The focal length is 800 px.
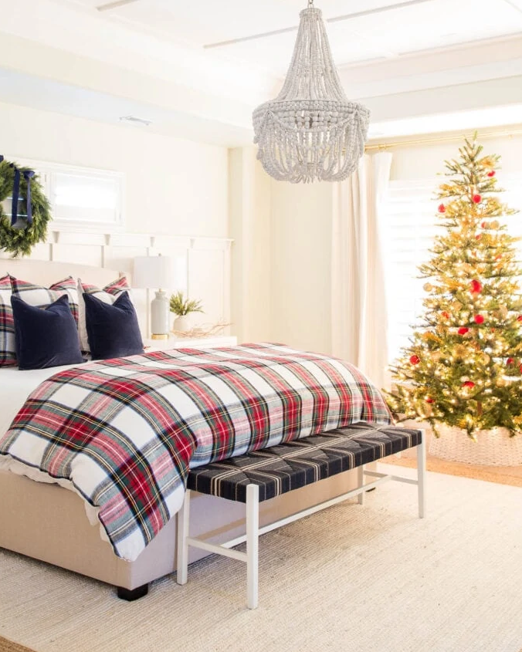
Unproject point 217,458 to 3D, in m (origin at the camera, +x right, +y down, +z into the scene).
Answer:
(-0.18, 0.54, 3.29)

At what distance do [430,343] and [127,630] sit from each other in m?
3.31

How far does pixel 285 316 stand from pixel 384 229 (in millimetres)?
1257

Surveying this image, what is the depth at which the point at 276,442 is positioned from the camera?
361 centimetres

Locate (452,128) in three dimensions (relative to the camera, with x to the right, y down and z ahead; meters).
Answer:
(1.50, -1.54, 6.24)

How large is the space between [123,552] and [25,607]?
455 millimetres

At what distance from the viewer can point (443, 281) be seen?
18.1 ft

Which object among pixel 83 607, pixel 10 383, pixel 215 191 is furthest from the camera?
pixel 215 191

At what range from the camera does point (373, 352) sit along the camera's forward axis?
6767mm

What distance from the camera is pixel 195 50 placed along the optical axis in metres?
5.48

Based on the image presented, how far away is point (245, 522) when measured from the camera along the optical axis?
3.57 metres

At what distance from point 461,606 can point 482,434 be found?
2.45 metres

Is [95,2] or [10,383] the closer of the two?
[10,383]

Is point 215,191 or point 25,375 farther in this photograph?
point 215,191

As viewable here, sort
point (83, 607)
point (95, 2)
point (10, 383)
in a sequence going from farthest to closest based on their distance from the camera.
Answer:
point (95, 2) → point (10, 383) → point (83, 607)

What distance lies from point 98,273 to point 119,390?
2.46m

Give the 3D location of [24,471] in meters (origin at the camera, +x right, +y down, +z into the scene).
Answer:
(-0.98, 0.60, 3.29)

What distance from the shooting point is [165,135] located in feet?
20.7

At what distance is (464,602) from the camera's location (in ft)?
10.1

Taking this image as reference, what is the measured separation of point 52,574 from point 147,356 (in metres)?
1.13

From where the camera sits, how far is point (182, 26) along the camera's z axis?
16.4ft

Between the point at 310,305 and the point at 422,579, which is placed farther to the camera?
the point at 310,305

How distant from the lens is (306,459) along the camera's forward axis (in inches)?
132
